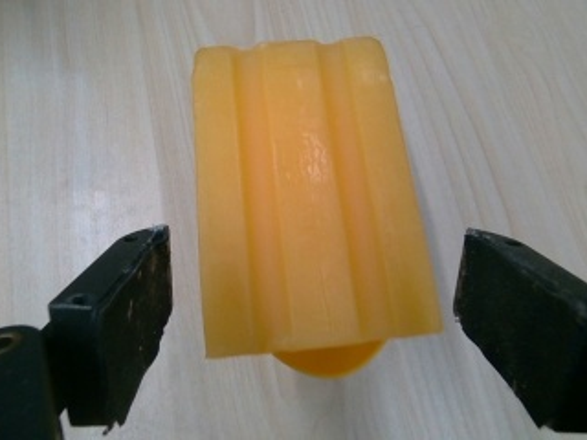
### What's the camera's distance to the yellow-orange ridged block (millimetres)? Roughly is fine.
119

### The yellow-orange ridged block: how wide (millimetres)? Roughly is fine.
69

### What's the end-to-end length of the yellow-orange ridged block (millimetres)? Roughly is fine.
117

